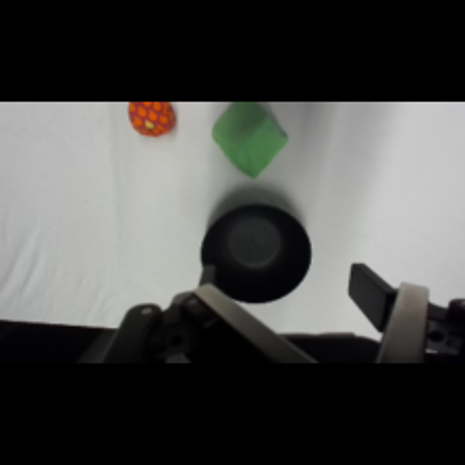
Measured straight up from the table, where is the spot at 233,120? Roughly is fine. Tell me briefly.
It's 0.03m up.

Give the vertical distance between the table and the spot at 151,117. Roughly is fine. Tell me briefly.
Its height is 0.05m.

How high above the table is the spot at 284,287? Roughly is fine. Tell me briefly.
Its height is 0.05m.

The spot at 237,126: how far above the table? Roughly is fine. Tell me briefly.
It's 0.03m up.

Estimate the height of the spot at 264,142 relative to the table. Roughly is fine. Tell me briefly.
Its height is 0.03m.

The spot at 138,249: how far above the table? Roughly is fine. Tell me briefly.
Its height is 0.00m.

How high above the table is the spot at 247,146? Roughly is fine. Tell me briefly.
It's 0.04m up.

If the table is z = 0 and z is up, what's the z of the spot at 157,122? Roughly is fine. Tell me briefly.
Its height is 0.05m.

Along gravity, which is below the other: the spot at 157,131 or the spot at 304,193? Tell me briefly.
The spot at 304,193 is lower.

